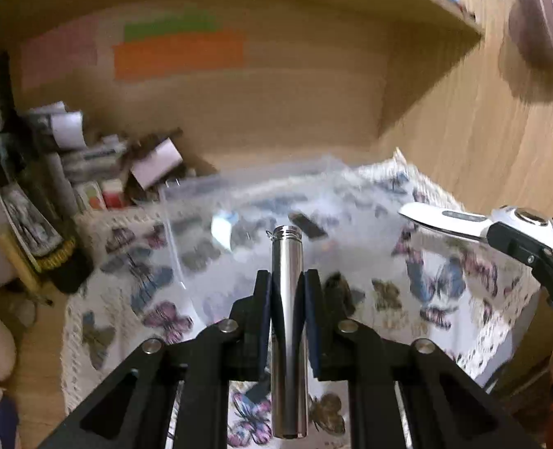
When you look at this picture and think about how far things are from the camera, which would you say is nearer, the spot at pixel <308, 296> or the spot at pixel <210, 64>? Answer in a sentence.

That would be the spot at pixel <308, 296>.

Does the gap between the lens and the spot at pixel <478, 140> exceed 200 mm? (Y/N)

Y

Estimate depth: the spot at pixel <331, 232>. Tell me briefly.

Around 350 mm.

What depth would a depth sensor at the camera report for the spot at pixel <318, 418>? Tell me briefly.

About 158 mm from the camera.

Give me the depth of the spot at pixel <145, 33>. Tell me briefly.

248 mm or so.

